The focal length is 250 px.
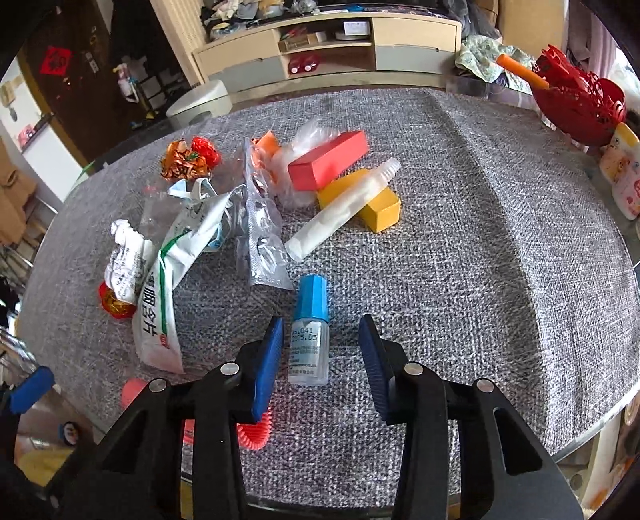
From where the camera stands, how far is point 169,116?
89.4 centimetres

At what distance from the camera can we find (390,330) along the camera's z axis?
12.5 centimetres

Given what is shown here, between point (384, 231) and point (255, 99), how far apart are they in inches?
13.08

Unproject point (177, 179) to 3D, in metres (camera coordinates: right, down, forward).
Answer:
(-0.121, -0.072, 0.177)

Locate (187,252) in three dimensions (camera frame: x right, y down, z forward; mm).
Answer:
(-64, -6, 108)

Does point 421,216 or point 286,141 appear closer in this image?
point 421,216

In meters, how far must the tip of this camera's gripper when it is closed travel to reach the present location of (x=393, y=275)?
0.053

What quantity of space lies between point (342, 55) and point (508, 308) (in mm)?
1651

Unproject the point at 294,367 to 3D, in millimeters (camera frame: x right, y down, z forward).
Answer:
(-12, 48, 107)

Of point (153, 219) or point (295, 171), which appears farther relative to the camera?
point (153, 219)

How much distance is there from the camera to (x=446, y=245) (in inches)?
5.67

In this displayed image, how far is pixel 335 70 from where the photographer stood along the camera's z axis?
1.086 meters

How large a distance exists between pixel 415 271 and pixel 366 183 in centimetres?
6.0

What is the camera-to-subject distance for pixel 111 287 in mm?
116

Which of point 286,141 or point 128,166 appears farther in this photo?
point 128,166

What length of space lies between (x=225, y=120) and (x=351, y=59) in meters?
1.411

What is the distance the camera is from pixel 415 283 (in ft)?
0.445

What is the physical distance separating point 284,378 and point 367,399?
0.045 meters

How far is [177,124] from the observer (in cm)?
34.5

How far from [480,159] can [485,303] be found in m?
0.136

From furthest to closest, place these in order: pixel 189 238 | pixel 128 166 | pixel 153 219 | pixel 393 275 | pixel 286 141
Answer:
pixel 128 166
pixel 286 141
pixel 153 219
pixel 393 275
pixel 189 238

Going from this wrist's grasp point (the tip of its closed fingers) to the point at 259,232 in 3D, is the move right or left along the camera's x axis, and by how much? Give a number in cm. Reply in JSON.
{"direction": "left", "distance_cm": 3.5}

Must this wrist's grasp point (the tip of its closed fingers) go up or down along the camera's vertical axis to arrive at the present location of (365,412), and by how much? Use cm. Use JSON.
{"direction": "down", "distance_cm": 3.8}

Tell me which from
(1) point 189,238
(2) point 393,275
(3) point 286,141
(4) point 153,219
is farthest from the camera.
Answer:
(3) point 286,141

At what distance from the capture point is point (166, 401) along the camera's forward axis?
57 mm

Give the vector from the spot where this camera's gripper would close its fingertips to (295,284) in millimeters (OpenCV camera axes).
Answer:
(-16, -24, 19)

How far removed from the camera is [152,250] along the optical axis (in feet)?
0.439
